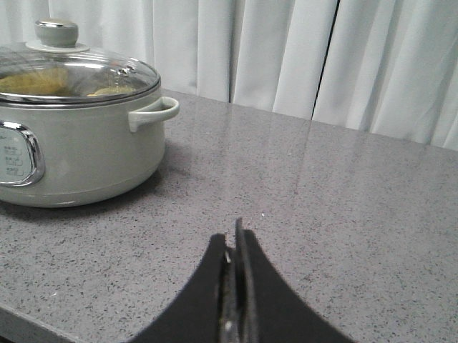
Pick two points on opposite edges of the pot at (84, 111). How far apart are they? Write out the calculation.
Physical size ≈ 19.1 cm
Edges: (89, 48), (89, 202)
Apparent size = 202 − 48 = 154 px
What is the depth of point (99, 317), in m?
0.299
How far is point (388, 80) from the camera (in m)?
0.715
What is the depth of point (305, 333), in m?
0.063
